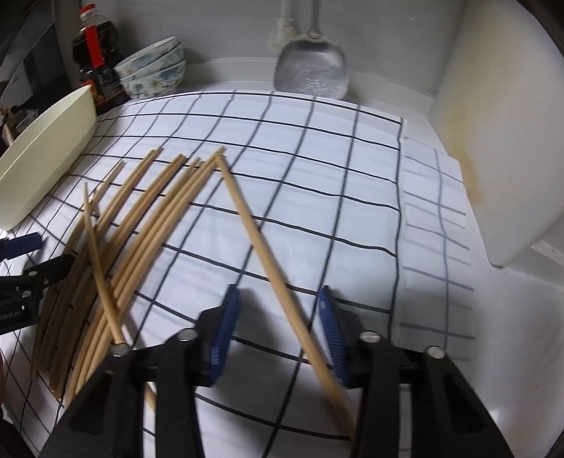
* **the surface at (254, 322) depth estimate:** 4.6 in
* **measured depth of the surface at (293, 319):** 4.6 in
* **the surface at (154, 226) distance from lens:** 5.8 in
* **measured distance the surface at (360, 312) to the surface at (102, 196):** 9.5 in
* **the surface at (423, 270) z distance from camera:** 5.3 in
